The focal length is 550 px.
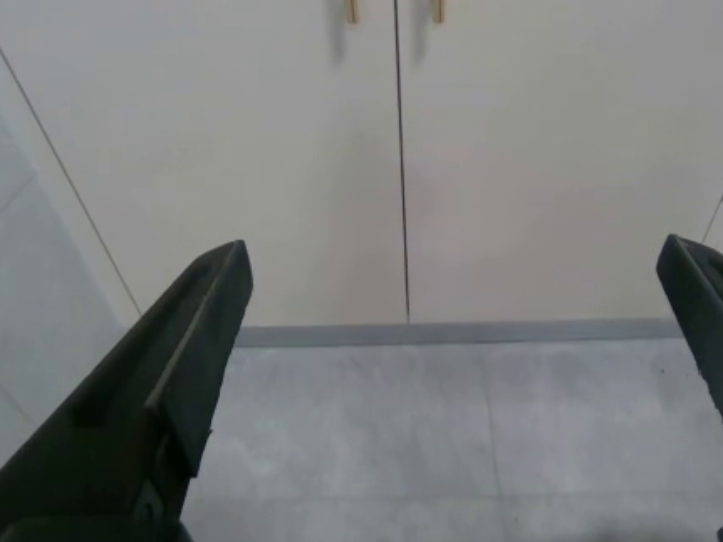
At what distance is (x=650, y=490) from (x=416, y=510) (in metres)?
0.34

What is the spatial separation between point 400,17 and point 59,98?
0.39 m

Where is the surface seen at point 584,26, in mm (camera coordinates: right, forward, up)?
(230, 543, 254)

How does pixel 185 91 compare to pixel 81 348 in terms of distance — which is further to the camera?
pixel 81 348

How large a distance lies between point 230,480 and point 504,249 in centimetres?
53.3

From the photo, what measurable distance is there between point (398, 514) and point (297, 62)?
61.0 centimetres

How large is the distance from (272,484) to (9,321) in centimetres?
40.9

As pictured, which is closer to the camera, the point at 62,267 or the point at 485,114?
the point at 485,114

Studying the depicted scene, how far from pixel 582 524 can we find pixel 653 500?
0.376 feet

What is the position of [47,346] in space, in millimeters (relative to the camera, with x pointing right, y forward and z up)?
(-401, 737, -97)

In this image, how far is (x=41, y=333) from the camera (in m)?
0.73

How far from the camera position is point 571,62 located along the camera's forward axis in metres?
0.57

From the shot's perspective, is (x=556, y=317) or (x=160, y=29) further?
(x=556, y=317)

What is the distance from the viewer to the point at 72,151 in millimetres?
691

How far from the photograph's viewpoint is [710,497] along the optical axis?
0.73m

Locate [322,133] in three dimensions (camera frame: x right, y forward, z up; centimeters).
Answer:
(-4.4, 65.1, 16.2)

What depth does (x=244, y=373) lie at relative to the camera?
971mm

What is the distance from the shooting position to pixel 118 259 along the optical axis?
0.81m

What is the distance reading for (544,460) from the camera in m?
0.80

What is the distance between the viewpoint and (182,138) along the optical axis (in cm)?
67.0

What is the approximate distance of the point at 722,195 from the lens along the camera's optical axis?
26.33 inches
